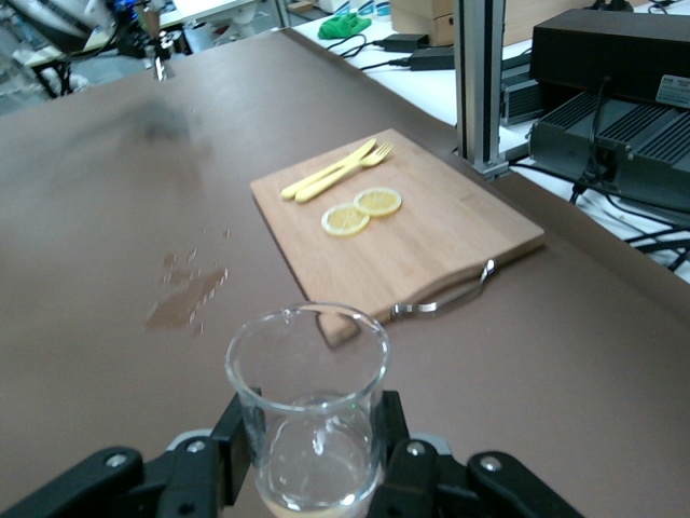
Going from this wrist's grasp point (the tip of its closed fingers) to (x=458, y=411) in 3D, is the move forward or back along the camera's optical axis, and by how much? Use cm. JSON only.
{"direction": "forward", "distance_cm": 14.7}

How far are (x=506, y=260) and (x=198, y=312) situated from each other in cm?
32.4

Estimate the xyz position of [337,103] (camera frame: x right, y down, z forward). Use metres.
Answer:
(-0.019, -0.309, 0.816)

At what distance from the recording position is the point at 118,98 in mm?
1196

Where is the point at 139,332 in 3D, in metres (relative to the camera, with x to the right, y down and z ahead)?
(-0.224, 0.078, 0.446)

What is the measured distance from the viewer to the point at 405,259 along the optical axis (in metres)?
0.421

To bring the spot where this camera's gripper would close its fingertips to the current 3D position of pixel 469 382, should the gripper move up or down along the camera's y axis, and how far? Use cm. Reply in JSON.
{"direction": "down", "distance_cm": 3.6}

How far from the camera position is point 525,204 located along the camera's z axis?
472mm

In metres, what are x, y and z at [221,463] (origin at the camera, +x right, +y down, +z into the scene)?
(-0.035, 0.056, 0.113)

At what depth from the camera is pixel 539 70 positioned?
568 millimetres

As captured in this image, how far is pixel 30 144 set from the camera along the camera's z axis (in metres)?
1.035

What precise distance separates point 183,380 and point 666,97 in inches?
23.15

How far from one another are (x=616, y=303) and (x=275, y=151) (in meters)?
0.549

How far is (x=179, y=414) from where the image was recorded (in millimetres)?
360

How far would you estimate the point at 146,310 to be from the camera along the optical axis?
0.473 metres

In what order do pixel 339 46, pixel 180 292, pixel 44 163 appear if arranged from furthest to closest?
1. pixel 339 46
2. pixel 44 163
3. pixel 180 292

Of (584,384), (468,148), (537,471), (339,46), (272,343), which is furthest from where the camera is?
(339,46)

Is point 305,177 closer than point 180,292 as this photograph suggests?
No

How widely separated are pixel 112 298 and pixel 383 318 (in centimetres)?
33.7

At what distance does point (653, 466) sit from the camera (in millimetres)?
260

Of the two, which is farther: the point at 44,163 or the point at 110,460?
the point at 44,163

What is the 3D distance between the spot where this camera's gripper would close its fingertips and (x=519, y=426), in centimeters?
19.5

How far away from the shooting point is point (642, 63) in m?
0.463

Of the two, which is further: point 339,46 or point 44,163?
point 339,46

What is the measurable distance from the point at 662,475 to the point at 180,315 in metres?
0.431

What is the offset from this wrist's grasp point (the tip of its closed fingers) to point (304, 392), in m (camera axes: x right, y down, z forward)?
(-0.006, -0.008, 0.000)

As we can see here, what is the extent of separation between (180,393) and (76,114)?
1127 mm
